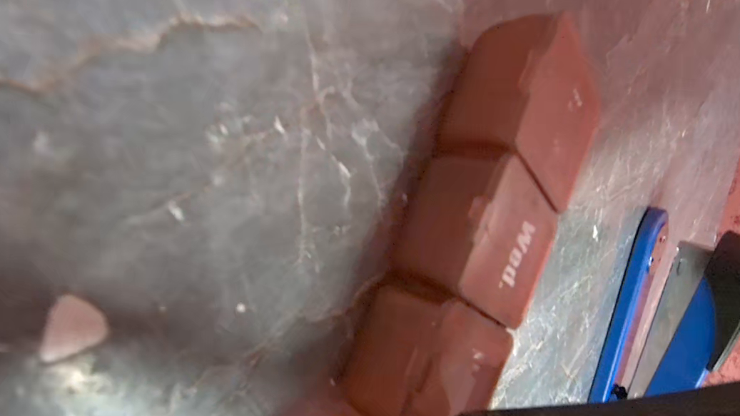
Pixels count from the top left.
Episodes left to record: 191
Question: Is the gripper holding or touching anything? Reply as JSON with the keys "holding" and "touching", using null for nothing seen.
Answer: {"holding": null, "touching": null}

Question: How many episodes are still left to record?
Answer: There are 191 episodes left to record.

Question: Would you mind estimating how wide the containers at pixel (495,235) is, in cm?
Answer: 3.6 centimeters

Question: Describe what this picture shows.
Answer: A reddish-brown pill organizer with a compartment marked "Wed." lies on a grey marble-patterned surface, with some blue and grey items off to one side.

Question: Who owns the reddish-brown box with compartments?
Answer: I can't tell from the photo who owns it.

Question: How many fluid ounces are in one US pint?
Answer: 16 fluid ounces

